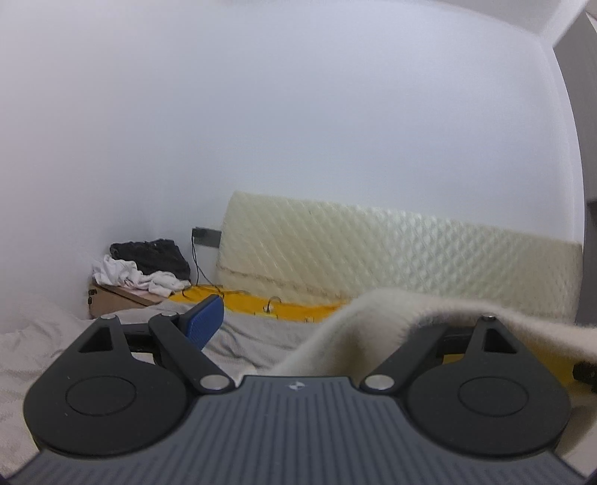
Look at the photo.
Prompt: Less than 40 cm from the camera: is that where the spot at column 75, row 266 is?
Response: no

Prompt: Less than 270 cm from the camera: is that where the spot at column 256, row 49 is?
Response: yes

Prompt: Less than 200 cm from the camera: is that where the spot at column 99, row 206 is?
Response: yes

Prompt: Less than 3 cm from the camera: is that where the spot at column 176, row 390 is?
Response: no

Prompt: Less than 85 cm from the camera: is that where the spot at column 383, row 231 is?
Response: no

Prompt: Less than 300 cm from the camera: is that where the spot at column 403, row 156 is?
Response: yes

